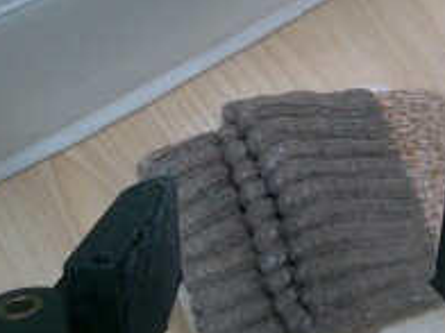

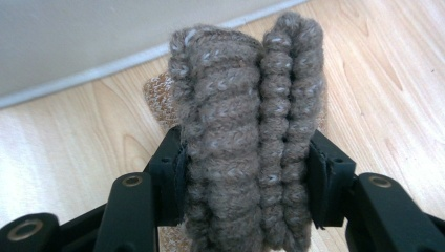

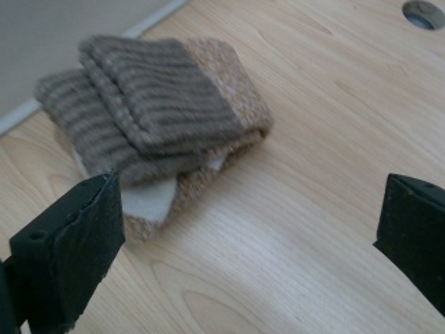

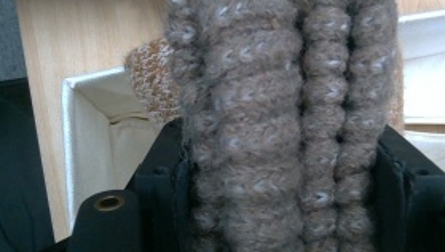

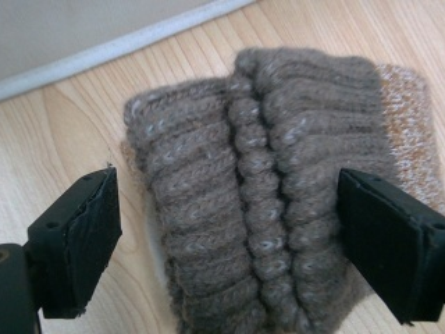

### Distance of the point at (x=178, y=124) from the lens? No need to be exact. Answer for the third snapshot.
6 inches.

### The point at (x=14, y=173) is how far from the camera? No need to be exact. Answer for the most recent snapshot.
6 inches.

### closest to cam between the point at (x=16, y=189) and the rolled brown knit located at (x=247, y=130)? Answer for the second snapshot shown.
The rolled brown knit located at (x=247, y=130).

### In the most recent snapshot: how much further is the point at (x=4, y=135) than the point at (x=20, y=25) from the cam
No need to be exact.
1 inch.

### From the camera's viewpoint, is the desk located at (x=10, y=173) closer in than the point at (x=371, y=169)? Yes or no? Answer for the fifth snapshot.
No.

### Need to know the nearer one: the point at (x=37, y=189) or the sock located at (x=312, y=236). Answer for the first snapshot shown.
The sock located at (x=312, y=236).

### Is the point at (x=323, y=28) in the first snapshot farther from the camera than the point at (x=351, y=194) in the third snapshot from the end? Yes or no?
Yes.

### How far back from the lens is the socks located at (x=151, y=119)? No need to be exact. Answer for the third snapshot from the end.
6 inches.

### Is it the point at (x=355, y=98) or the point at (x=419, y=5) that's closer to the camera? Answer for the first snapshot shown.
The point at (x=355, y=98).

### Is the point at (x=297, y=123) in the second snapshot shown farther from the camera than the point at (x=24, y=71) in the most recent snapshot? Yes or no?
No.

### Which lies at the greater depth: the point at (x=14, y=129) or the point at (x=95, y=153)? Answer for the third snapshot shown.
The point at (x=14, y=129).

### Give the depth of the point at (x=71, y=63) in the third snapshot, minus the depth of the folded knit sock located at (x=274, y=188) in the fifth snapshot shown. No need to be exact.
6 inches.

